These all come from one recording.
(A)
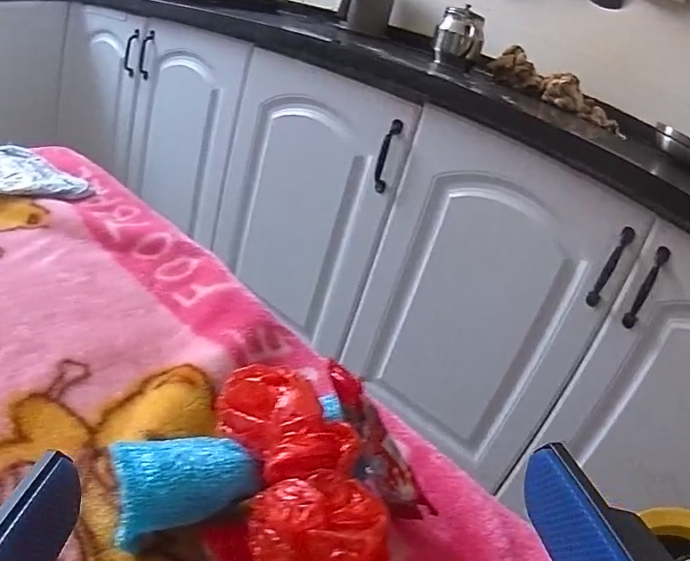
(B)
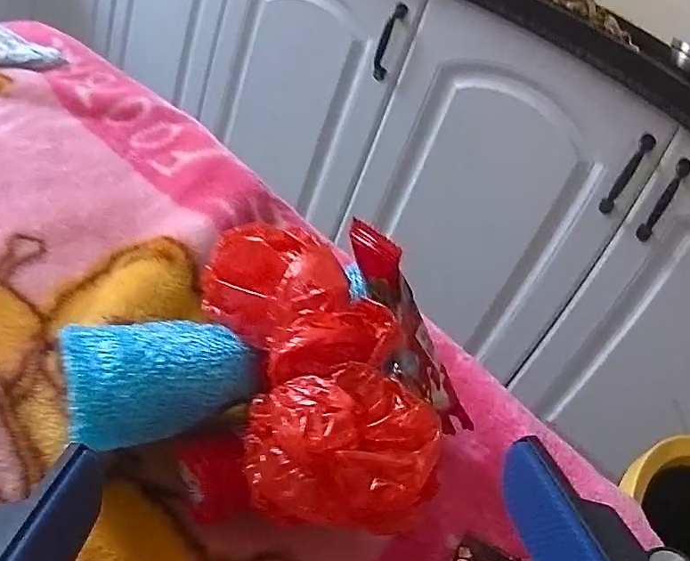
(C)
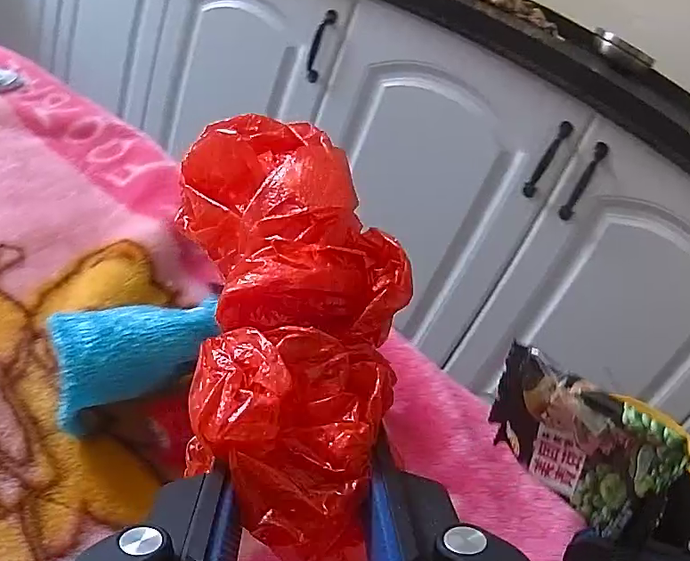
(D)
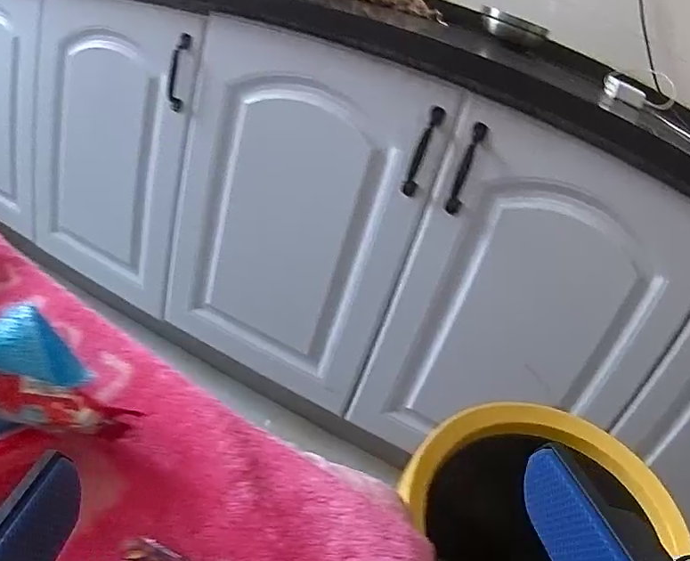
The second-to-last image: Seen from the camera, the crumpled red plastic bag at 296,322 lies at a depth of 11.3cm.
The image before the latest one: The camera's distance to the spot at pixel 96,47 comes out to 109.5cm.
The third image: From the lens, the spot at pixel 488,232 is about 82.6cm away.
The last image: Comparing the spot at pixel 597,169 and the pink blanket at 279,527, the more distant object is the spot at pixel 597,169.
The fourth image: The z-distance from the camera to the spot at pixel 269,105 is 76.5cm.
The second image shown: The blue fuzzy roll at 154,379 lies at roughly 16.4cm from the camera.
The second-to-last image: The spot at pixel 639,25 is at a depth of 101.4cm.
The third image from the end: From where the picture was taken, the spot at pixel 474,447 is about 26.1cm away.
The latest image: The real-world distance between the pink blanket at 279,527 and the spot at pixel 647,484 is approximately 35.8cm.
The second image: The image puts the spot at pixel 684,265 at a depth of 63.7cm.
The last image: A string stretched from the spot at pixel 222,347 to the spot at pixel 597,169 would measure 72.3cm.
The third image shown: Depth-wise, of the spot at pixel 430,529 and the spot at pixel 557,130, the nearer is the spot at pixel 430,529.
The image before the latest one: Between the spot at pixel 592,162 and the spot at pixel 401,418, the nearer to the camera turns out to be the spot at pixel 401,418.
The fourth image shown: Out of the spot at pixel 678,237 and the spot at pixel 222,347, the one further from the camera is the spot at pixel 222,347.
